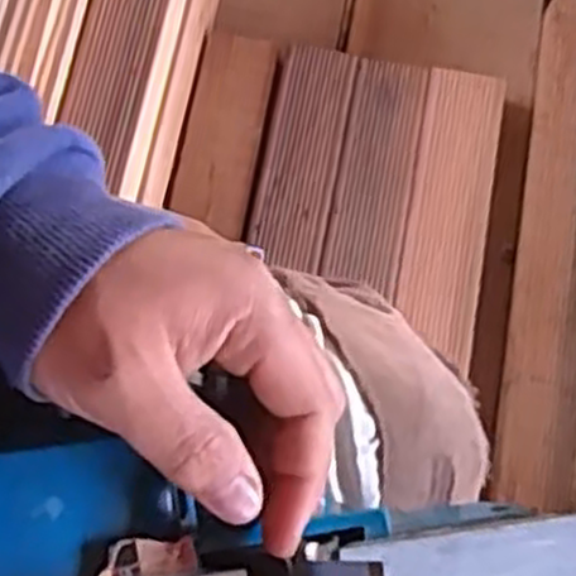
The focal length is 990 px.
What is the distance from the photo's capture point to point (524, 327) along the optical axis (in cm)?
91.5

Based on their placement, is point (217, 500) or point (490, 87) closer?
point (217, 500)

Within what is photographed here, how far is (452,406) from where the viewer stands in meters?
0.418

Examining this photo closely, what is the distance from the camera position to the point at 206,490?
0.293 meters

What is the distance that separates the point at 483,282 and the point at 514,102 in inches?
7.40

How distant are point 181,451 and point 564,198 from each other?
0.718 metres

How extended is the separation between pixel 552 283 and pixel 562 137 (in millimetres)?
141

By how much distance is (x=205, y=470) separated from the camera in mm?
288

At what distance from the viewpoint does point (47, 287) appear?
283mm

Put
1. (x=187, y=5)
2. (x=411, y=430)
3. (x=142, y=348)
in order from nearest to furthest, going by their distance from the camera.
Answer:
(x=142, y=348) < (x=411, y=430) < (x=187, y=5)

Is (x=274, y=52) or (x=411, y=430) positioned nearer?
(x=411, y=430)

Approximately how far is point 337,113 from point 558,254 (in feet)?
0.794

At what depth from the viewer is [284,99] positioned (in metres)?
0.954

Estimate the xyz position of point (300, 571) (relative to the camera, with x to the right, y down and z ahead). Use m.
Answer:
(0.003, 0.086, 0.314)

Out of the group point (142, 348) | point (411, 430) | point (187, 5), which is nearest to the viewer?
point (142, 348)

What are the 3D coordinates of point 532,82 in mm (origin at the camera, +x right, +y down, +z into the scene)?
(241, -204, 978)

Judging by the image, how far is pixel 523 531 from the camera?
333 mm

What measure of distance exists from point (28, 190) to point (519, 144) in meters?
0.726

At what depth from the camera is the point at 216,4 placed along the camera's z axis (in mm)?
942

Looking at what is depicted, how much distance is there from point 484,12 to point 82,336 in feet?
2.696

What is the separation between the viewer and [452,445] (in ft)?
1.349

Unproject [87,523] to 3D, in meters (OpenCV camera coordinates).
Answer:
(-0.061, 0.071, 0.306)
